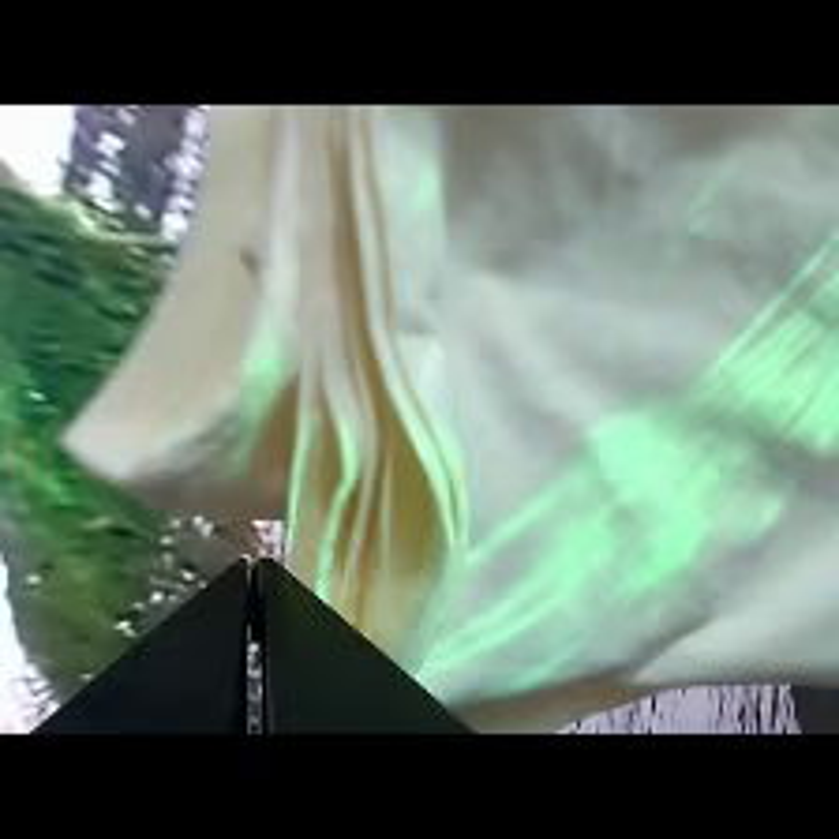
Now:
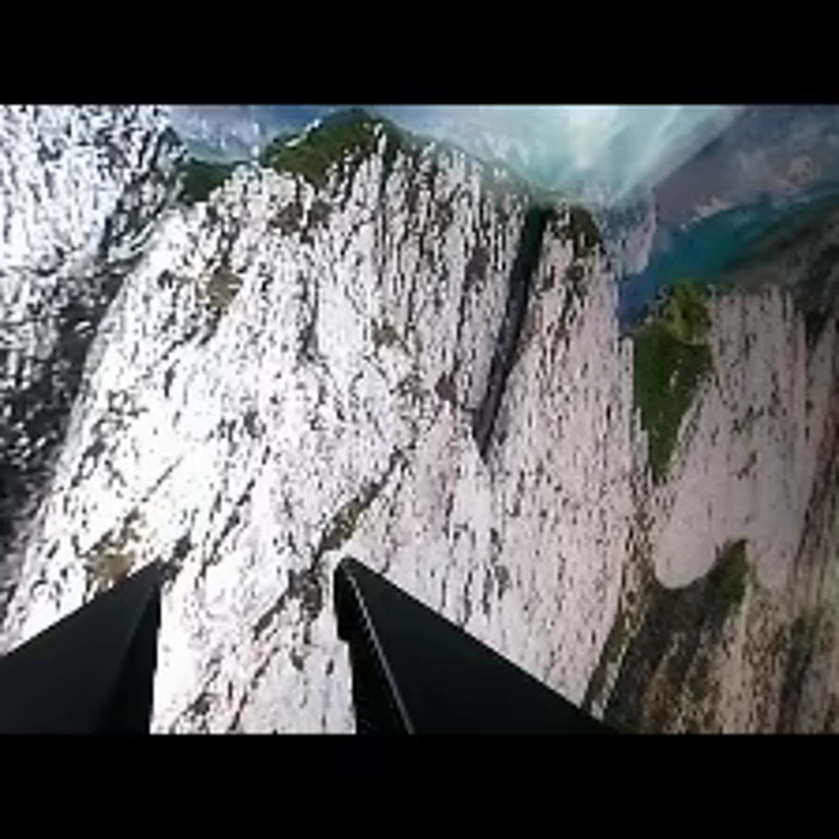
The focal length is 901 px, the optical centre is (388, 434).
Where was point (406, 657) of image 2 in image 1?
on the gripper
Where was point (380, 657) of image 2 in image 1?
on the gripper
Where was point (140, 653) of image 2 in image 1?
on the gripper
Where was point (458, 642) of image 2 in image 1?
on the gripper
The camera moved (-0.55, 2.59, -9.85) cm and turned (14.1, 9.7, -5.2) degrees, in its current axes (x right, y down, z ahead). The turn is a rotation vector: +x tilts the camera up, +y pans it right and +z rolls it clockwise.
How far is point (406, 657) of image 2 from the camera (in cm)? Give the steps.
Match in image 1: it moves with the camera, so can't triangulate
Depth by eye ≈ 12.1 cm
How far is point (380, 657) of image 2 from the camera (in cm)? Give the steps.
Match in image 1: it moves with the camera, so can't triangulate
Depth by eye ≈ 13.2 cm
